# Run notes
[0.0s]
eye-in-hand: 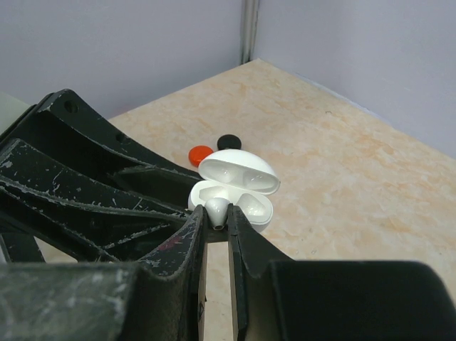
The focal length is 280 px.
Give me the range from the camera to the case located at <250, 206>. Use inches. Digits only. 6.2
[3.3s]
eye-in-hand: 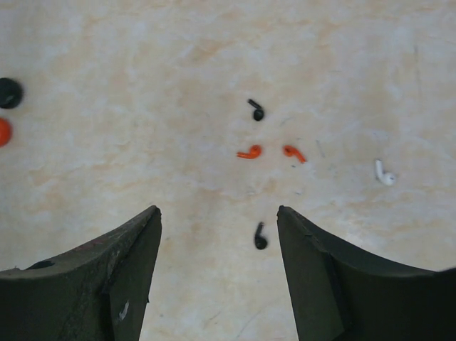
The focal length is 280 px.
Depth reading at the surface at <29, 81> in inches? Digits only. 17.4
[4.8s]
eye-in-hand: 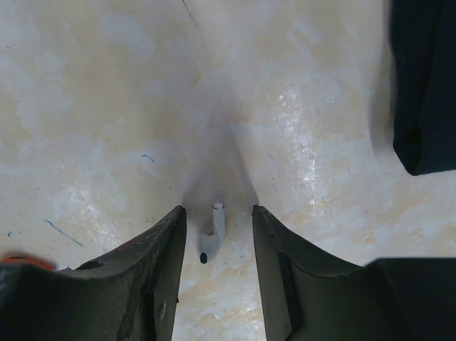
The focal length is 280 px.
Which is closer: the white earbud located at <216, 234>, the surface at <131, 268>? surface at <131, 268>
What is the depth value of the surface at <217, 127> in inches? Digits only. 5.4
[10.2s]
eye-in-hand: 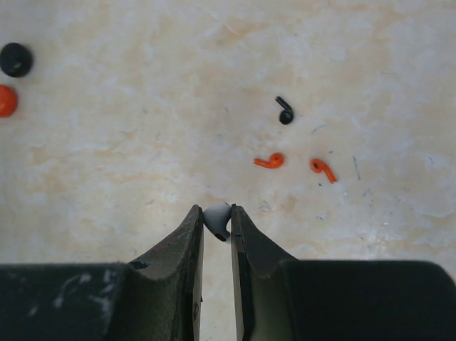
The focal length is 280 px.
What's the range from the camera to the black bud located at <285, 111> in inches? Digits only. 11.5
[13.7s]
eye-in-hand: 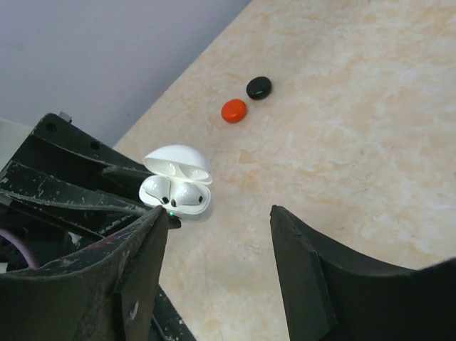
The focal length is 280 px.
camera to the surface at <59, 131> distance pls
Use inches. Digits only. 7.8
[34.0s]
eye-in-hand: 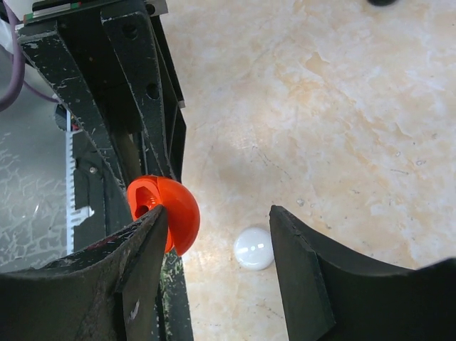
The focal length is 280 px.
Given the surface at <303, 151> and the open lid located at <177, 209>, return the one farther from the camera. surface at <303, 151>
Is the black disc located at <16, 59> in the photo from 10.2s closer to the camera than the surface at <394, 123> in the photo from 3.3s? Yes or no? No.
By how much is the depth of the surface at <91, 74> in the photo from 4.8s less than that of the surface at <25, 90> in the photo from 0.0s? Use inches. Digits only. 16.0
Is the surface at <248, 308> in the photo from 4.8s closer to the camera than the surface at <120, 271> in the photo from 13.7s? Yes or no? No.
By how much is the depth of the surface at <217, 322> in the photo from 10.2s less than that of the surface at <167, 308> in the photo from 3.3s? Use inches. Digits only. 2.3
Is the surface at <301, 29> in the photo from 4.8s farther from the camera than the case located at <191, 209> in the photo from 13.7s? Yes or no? No.
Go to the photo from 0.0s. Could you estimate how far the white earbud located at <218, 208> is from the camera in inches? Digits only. 5.6
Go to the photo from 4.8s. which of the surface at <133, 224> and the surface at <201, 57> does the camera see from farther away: surface at <133, 224>
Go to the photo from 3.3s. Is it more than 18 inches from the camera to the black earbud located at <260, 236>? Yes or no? No.
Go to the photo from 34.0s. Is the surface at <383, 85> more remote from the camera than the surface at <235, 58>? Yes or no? No.
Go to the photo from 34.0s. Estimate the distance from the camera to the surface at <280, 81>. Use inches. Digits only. 15.8
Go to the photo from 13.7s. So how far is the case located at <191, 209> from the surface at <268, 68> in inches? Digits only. 18.3
